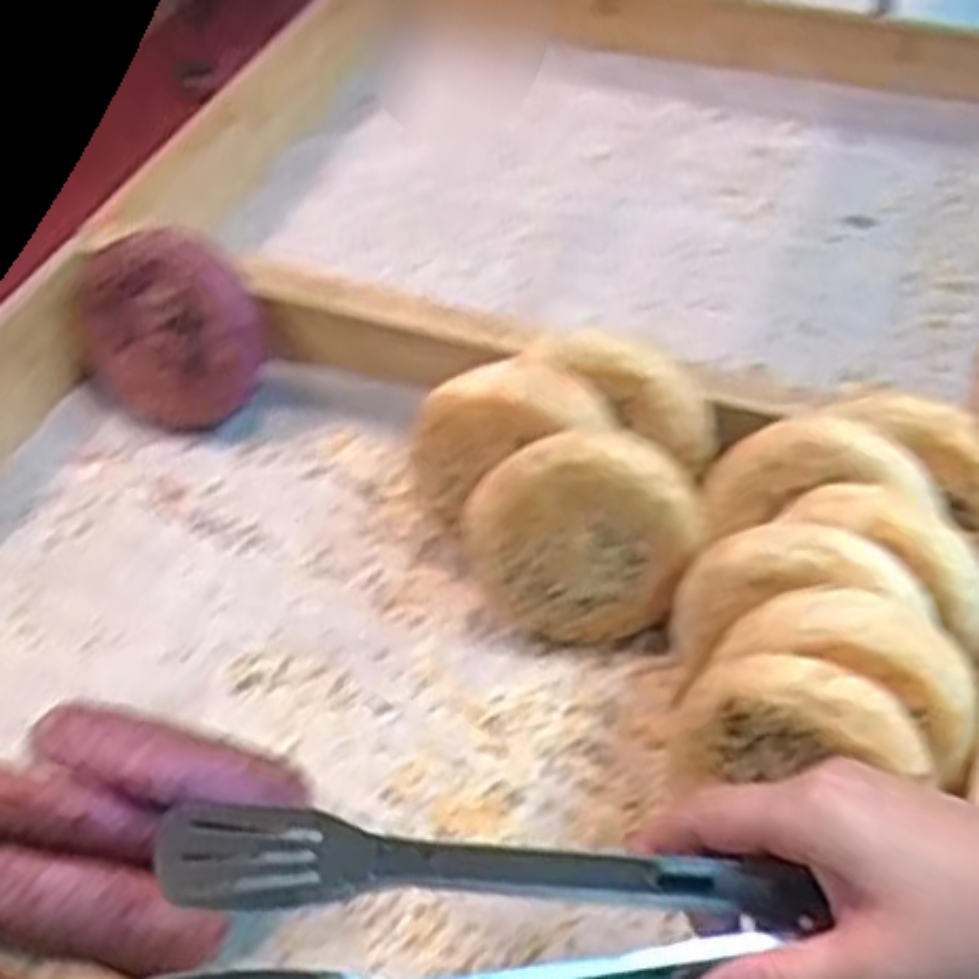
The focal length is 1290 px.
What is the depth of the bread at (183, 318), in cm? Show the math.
Endpoints: (172, 227), (172, 431)
Actual size ≈ 12.4 cm
Size in the image = 431 − 227 = 204 px
Depth = focal length × actual size / size in the image = 1290 × 12.4 / 204 = 78.4 cm
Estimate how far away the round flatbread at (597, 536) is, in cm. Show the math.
Endpoints: (459, 530), (705, 530)
Actual size ≈ 12.3 cm
Size in the image = 705 − 459 = 246 px
Depth = focal length × actual size / size in the image = 1290 × 12.3 / 246 = 64.5 cm
